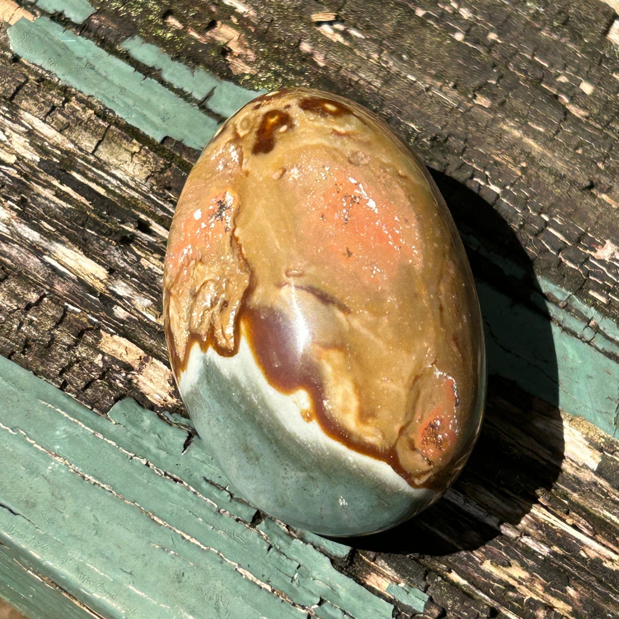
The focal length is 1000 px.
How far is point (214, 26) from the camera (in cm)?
19.4
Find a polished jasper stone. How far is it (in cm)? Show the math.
Location: (322, 315)
Endpoints: (275, 92), (368, 531)
Span in pixels = sqrt((368 - 275)^2 + (531 - 92)^2) = 449 px
Physical span ≈ 6.9 cm
Distance = focal length * physical span / span in pixels = 1000 * 6.9 / 449 = 15.4 cm
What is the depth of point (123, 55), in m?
0.191
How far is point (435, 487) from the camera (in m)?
0.157
